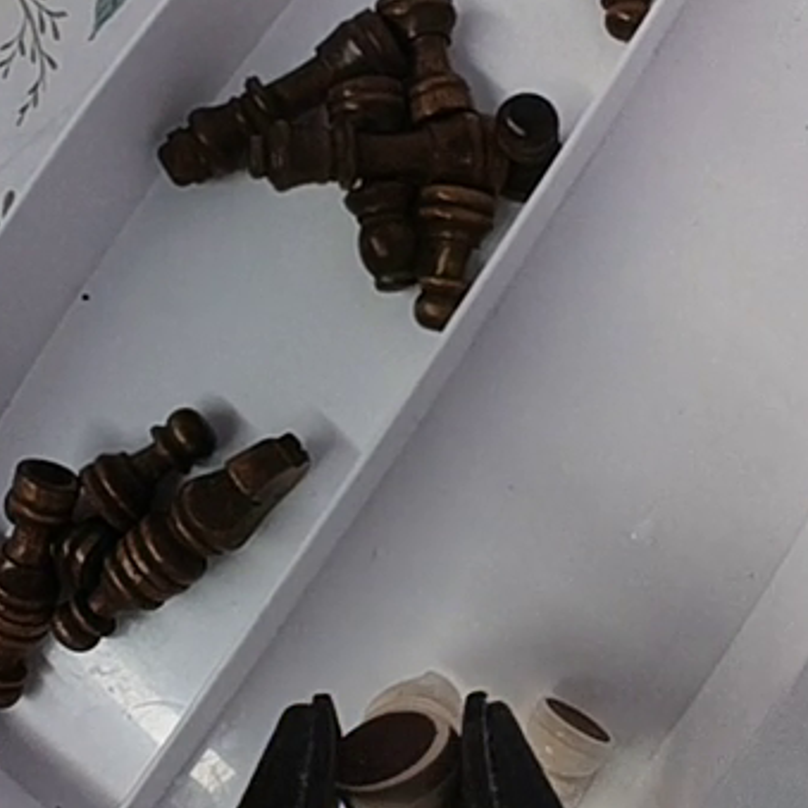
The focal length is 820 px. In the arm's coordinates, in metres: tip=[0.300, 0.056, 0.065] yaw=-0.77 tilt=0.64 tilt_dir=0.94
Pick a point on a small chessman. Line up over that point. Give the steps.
Small chessman: at (106, 542)
Spot straight below the gripper: (427, 646)
Offset right in the picture ~ -0.062 m
Offset up in the picture ~ 0.021 m
Picture right, in the arm's axes = (cos(yaw), sin(yaw)) = (cos(-0.77), sin(-0.77)) = (0.718, -0.696)
Picture up, in the arm's axes = (-sin(yaw), cos(yaw)) = (0.696, 0.718)
Move = offset right * picture right + offset up * picture up = -0.062 * (0.718, -0.696) + 0.021 * (0.696, 0.718) = (-0.030, 0.058) m
Goal = tip + move = (0.300, 0.056) + (-0.030, 0.058) = (0.270, 0.114) m
Distance to move = sqrt((-0.030)**2 + 0.058**2) = 0.065 m
Lined up to begin with (within 0.02 m)? 0.065 >= 0.02, so no
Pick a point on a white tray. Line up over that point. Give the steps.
White tray: at (635, 511)
Spot straight below the gripper: (427, 646)
Offset right in the picture ~ 0.040 m
Offset up in the picture ~ 0.025 m
Picture right, in the arm's axes = (cos(yaw), sin(yaw)) = (cos(-0.77), sin(-0.77)) = (0.718, -0.696)
Picture up, in the arm's axes = (-sin(yaw), cos(yaw)) = (0.696, 0.718)
Move = offset right * picture right + offset up * picture up = 0.040 * (0.718, -0.696) + 0.025 * (0.696, 0.718) = (0.046, -0.010) m
Goal = tip + move = (0.300, 0.056) + (0.046, -0.010) = (0.346, 0.046) m
Distance to move = sqrt(0.046**2 + (-0.010)**2) = 0.047 m
Lined up to begin with (within 0.02 m)? 0.047 >= 0.02, so no
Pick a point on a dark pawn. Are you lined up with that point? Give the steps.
Dark pawn: at (122, 482)
Spot straight below the gripper: (427, 646)
Offset right in the picture ~ -0.058 m
Offset up in the picture ~ 0.033 m
Picture right, in the arm's axes = (cos(yaw), sin(yaw)) = (cos(-0.77), sin(-0.77)) = (0.718, -0.696)
Picture up, in the arm's axes = (-sin(yaw), cos(yaw)) = (0.696, 0.718)
Move = offset right * picture right + offset up * picture up = -0.058 * (0.718, -0.696) + 0.033 * (0.696, 0.718) = (-0.019, 0.064) m
Goal = tip + move = (0.300, 0.056) + (-0.019, 0.064) = (0.281, 0.120) m
Distance to move = sqrt((-0.019)**2 + 0.064**2) = 0.067 m
Lined up (within 0.02 m)? 0.067 >= 0.02, so no
